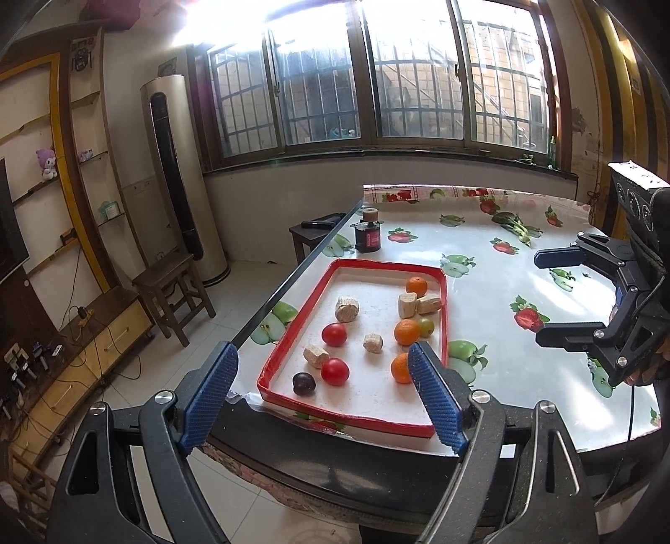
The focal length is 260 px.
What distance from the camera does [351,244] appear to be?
0.599 metres

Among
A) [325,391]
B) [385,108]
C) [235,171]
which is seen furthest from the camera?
[235,171]

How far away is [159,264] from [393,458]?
5.439ft

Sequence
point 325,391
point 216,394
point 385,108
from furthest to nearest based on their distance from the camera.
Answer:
point 385,108 → point 325,391 → point 216,394

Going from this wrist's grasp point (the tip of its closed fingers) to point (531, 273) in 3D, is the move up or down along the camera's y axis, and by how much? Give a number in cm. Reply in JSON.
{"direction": "up", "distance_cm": 3.6}

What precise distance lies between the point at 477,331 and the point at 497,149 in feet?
4.779

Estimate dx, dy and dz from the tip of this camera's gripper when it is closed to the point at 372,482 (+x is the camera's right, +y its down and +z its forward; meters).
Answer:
(0.047, 0.157, 0.047)

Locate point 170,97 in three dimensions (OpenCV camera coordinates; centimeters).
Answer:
(-107.1, -125.2, 126.3)

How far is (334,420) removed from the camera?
0.238 m

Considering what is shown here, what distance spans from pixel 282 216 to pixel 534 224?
1.648 m

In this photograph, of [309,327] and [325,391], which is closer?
[325,391]

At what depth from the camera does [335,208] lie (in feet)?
5.623

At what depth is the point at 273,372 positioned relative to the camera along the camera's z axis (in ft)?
0.988

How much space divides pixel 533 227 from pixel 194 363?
1695 millimetres

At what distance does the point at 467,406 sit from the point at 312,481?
203mm

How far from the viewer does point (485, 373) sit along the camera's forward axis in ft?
0.861

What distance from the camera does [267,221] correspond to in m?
1.972

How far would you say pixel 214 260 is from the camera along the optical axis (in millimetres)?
2016

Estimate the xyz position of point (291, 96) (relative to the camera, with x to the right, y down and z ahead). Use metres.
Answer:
(-0.227, -1.319, 1.580)

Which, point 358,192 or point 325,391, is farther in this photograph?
point 358,192

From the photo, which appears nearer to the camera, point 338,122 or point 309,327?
point 309,327

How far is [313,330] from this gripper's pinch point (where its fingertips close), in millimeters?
249

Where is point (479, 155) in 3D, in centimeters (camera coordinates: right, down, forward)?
(89.7, -67.4, 115.3)

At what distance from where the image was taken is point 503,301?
365mm

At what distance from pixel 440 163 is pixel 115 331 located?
2207 millimetres

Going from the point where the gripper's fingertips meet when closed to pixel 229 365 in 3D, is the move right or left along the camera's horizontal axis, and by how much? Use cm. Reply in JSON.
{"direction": "left", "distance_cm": 4.0}

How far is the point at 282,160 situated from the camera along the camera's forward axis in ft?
5.452
